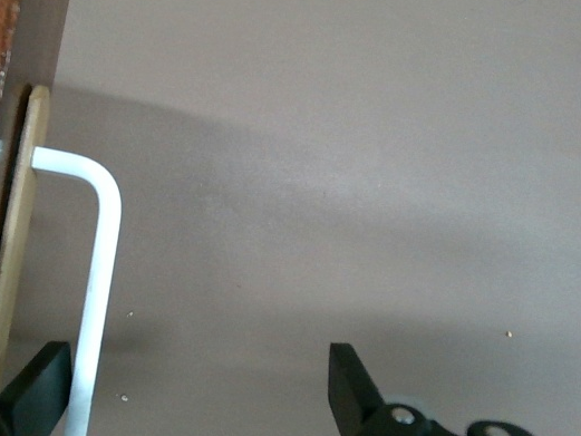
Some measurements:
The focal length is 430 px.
Prompt: Work out whether, in its camera frame, the gripper shifts up or down to point straight at the bar at column 97, row 264.
Response: Up, toward the bar at column 97, row 264.

Prompt: Left of the end effector or right of it, where's the bar at column 97, row 264?
Response: Hmm, left.

Prompt: Estimate how far from the lens the bar at column 97, row 264 is.
Response: Estimated at 13.2 cm.

